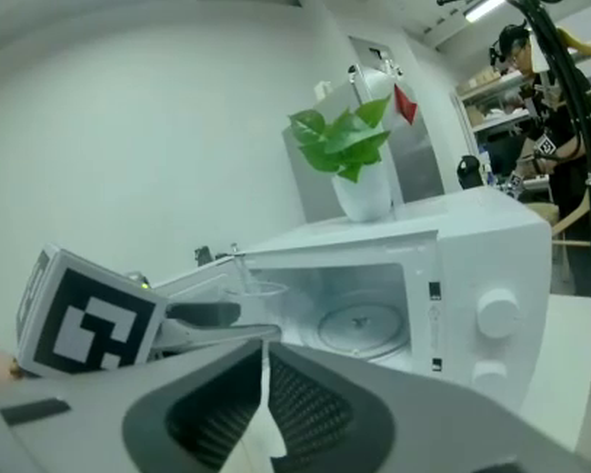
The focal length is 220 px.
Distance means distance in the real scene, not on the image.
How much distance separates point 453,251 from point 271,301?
0.35 metres

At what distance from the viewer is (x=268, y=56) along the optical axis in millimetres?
1125

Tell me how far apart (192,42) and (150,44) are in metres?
0.24

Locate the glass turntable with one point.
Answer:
(361, 328)

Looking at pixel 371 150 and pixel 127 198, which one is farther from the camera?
pixel 127 198

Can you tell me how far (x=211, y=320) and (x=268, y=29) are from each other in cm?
173.7

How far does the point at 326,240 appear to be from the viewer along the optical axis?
291 mm

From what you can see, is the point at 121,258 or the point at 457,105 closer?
the point at 121,258

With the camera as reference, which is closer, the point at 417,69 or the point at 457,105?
the point at 417,69

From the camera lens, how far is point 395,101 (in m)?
0.76

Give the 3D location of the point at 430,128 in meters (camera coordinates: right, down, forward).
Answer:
(1.074, -0.826, 1.513)

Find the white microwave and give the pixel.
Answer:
(485, 272)

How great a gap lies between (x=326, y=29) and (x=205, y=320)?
6.056 feet

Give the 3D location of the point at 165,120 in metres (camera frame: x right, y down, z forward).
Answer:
(-0.626, -0.574, 0.882)

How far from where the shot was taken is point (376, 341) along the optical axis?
0.36 meters

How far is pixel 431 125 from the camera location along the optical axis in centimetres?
152.8

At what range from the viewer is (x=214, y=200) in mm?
994

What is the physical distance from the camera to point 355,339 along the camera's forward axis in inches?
15.12

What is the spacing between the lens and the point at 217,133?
3.271 feet
